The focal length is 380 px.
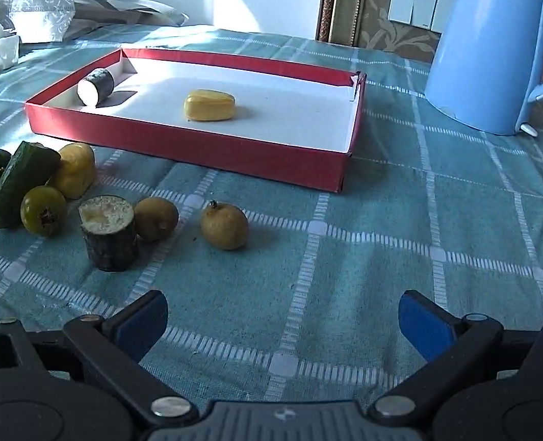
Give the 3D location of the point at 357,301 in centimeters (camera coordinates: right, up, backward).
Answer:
(5.0, -4.8, -21.6)

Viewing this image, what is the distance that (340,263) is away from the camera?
23.9 cm

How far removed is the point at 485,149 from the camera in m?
0.38

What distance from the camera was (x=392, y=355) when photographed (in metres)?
0.19

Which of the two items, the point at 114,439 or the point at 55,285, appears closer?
the point at 114,439

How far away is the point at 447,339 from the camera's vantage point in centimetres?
9.5

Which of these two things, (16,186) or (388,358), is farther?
(16,186)

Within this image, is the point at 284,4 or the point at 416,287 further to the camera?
the point at 284,4

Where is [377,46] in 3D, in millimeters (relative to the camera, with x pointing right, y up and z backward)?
(207, 342, -676)

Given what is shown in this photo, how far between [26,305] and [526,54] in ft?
1.77

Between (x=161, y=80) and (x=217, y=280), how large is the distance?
0.31 metres

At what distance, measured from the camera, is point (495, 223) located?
11.07 inches

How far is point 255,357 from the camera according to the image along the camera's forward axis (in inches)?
7.33

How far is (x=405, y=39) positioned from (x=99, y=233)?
68.1cm

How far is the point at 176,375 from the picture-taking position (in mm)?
174

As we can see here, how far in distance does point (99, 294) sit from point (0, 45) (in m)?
0.52

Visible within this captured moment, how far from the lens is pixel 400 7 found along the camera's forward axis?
0.61 m

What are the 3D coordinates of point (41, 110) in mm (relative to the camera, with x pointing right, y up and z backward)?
(-221, 101, -305)

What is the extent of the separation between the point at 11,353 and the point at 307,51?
608mm

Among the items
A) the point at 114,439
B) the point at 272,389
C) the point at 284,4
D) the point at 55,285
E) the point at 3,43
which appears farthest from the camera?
the point at 284,4

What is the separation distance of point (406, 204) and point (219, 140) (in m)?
0.15

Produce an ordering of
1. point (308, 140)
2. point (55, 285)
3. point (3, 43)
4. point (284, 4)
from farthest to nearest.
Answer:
1. point (284, 4)
2. point (3, 43)
3. point (308, 140)
4. point (55, 285)

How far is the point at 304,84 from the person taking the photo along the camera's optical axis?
16.54 inches
